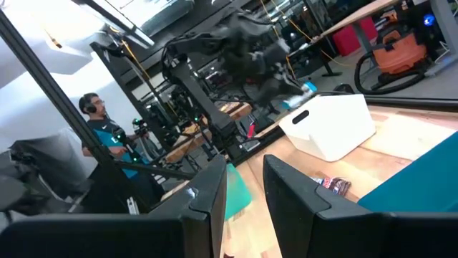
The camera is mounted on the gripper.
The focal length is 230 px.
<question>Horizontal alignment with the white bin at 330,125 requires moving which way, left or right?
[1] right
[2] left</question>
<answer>[1]</answer>
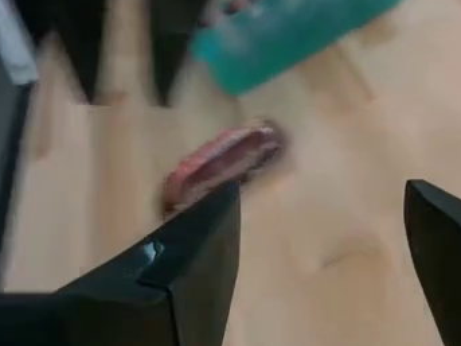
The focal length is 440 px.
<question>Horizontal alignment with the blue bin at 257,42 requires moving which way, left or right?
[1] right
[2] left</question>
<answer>[2]</answer>
